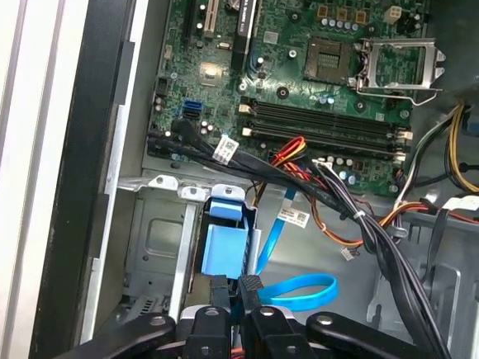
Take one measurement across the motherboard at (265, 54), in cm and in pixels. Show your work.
Actual size ≈ 24.1 cm
Edge pixels: (166, 36), (422, 83)
Size in pixels = √((422 − 166)² + (83 − 36)²) = 260 px
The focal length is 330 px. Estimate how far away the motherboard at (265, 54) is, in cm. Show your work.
Distance from the camera = focal length × actual size ÷ size in pixels = 330 × 24.1 ÷ 260 = 30.6 cm
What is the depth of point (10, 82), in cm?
33.2
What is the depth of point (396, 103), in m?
0.30
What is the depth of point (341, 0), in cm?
31.4
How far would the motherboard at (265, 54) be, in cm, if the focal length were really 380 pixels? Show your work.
Distance from the camera = focal length × actual size ÷ size in pixels = 380 × 24.1 ÷ 260 = 35.2 cm
